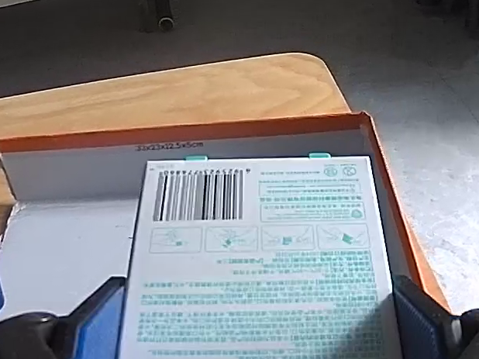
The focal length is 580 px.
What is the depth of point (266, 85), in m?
0.432
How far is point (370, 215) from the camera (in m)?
0.139
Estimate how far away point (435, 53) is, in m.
1.179
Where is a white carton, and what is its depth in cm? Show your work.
Pixel: (260, 288)
Endpoints: (127, 301), (392, 302)
Size in pixels = sqrt((392 - 127)^2 + (302 - 301)^2) = 265 px
True size ≈ 5.8 cm
Depth = focal length * true size / size in pixels = 580 * 5.8 / 265 = 12.7 cm
